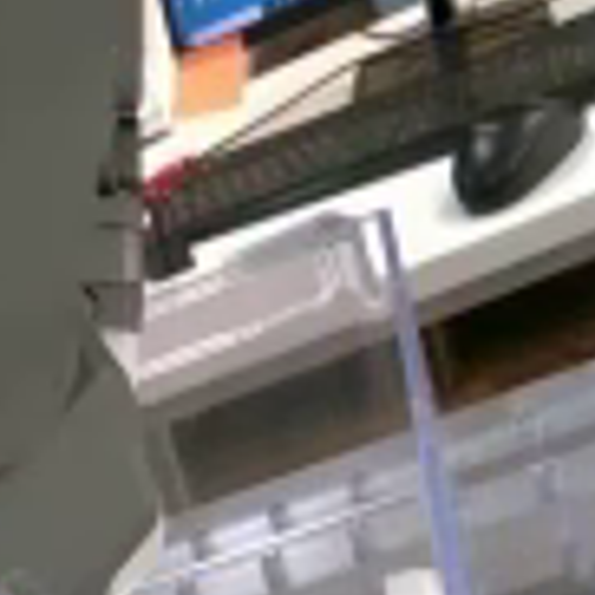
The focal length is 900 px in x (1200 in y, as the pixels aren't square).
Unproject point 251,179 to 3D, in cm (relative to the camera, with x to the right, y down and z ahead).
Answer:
(-4.1, -7.9, 79.5)

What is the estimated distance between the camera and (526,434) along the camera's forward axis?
258mm

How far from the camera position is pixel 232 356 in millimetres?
247

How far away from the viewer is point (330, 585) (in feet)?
0.783

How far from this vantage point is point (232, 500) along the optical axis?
0.271 m

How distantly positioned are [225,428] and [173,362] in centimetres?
2.4

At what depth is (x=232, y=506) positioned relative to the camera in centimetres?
27.0

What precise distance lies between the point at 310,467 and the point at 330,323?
0.042 meters

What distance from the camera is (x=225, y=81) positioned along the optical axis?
0.906 m

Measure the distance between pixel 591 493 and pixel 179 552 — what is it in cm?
11.3

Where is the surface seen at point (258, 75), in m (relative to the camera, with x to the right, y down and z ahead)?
(-0.058, -0.244, 1.285)

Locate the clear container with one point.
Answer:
(415, 402)

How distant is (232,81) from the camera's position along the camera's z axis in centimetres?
90.6

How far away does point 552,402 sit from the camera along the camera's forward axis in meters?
0.264

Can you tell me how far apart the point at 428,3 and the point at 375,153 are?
0.959 feet
